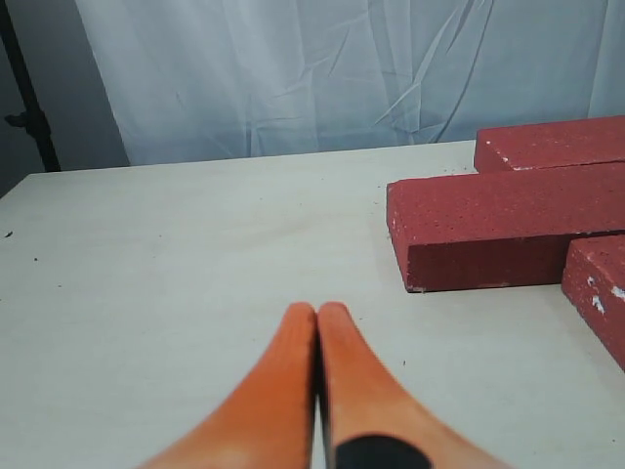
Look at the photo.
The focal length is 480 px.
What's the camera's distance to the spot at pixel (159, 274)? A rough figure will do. 18 inches.
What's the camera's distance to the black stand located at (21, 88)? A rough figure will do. 28 inches.
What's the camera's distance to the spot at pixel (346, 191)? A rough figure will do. 23 inches.
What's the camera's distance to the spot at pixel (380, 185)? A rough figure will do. 23 inches.
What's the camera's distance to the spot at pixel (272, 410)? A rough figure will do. 3 inches.
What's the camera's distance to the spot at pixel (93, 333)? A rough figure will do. 16 inches.
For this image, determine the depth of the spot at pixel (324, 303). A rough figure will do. 16 inches.
